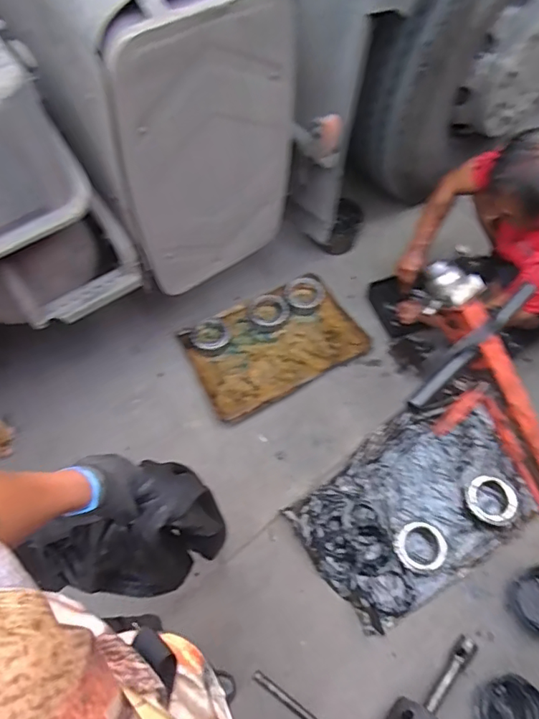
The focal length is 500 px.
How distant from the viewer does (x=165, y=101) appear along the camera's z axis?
2.932 ft

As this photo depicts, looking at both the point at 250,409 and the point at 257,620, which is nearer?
the point at 257,620

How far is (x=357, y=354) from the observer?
1663 millimetres

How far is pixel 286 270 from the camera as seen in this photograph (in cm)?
178.8

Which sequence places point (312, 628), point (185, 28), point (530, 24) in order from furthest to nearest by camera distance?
1. point (530, 24)
2. point (312, 628)
3. point (185, 28)

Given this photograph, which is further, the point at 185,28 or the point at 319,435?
the point at 319,435

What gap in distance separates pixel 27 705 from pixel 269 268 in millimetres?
1661

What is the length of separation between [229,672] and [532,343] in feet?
4.437

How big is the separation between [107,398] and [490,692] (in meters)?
1.302

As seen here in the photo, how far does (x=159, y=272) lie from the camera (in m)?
1.247

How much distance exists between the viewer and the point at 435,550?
134.6 centimetres

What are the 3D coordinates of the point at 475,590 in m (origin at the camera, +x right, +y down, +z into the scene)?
(0.534, 0.597, 1.300)

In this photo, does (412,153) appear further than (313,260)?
No

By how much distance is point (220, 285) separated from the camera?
5.663 feet

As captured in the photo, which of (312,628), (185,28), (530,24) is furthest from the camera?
(530,24)

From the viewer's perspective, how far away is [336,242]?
1.857m

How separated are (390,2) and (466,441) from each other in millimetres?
1151

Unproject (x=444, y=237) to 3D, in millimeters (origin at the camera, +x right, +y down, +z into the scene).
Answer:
(649, -450, 1856)

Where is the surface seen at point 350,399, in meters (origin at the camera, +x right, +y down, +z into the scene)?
(0.255, 0.126, 1.587)

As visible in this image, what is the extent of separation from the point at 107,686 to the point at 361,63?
126.9 cm

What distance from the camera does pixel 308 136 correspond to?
127.3cm

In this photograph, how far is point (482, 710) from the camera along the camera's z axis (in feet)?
3.879

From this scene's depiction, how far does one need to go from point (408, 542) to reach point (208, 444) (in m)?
0.628
